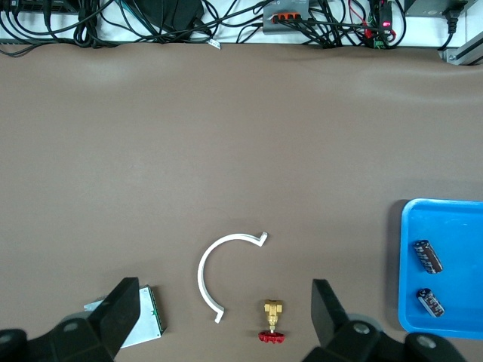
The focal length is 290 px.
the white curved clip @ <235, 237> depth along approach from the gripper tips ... 40.8 cm
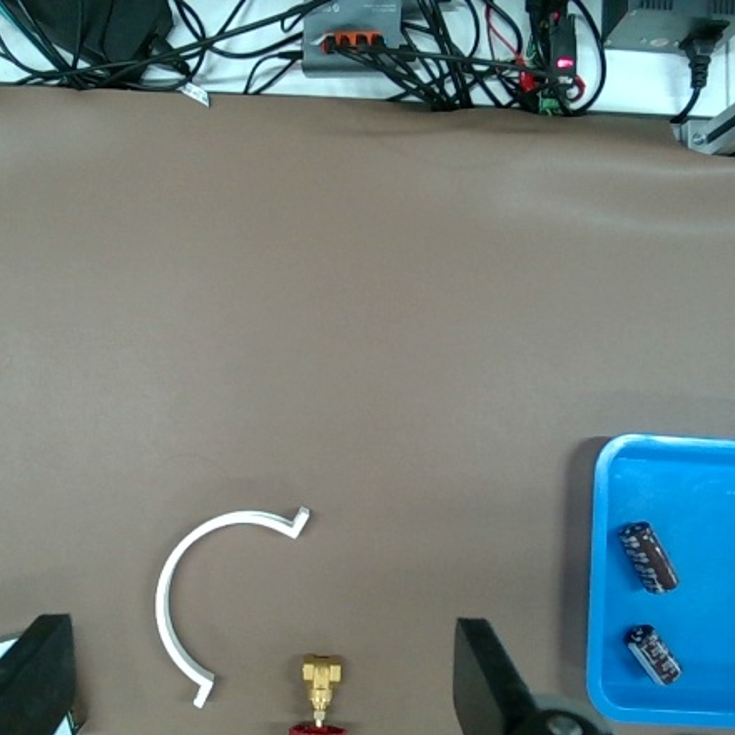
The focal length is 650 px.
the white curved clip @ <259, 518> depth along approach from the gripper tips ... 41.6 cm
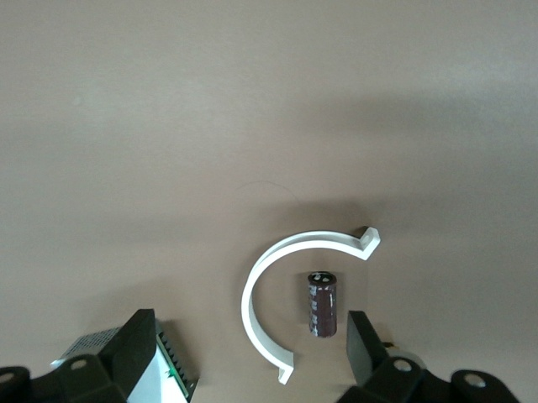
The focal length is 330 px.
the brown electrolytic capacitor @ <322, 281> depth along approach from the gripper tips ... 16.0 cm
